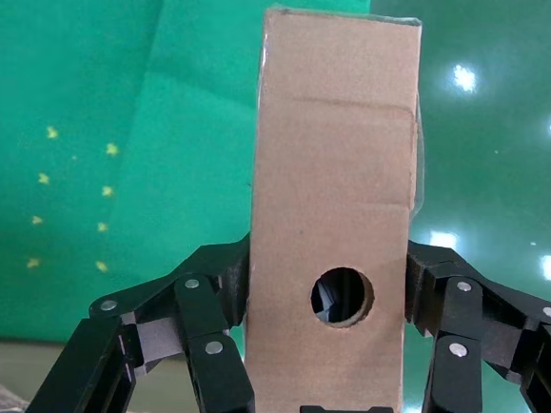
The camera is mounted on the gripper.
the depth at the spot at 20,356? 0.468 metres.
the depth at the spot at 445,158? 0.708 metres.
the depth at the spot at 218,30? 0.599 metres.
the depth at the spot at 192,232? 0.571 metres.
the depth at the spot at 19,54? 0.518 metres.
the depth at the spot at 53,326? 0.510 metres.
